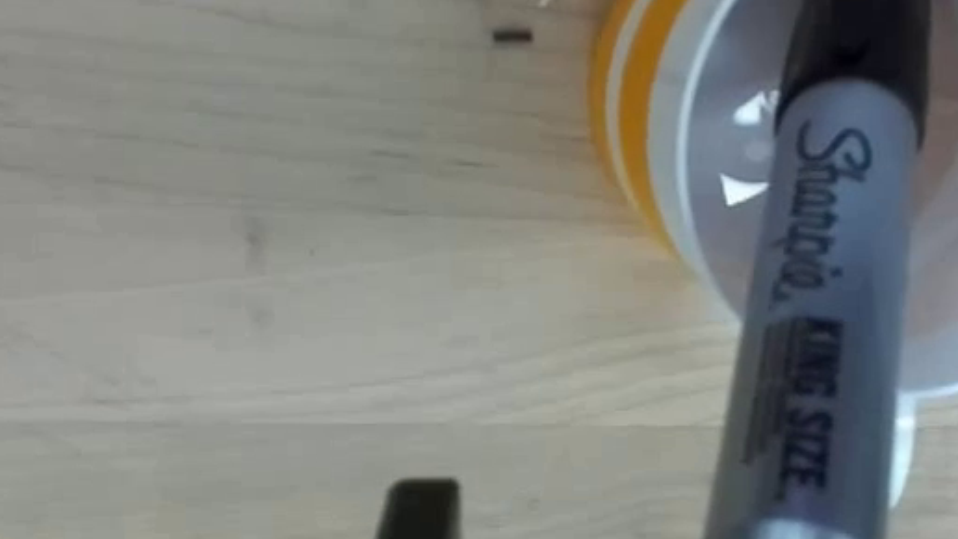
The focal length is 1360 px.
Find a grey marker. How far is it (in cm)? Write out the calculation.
Pixel: (812, 409)
Opposite edges: (750, 284), (904, 298)
Span in pixels = √((904 − 750)² + (298 − 284)²) = 155 px
Physical span ≈ 1.9 cm
Depth = focal length × physical span / span in pixels = 1360 × 1.9 / 155 = 16.7 cm
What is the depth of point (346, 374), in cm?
26.5
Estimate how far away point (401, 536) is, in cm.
13.9
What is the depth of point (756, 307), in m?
0.175
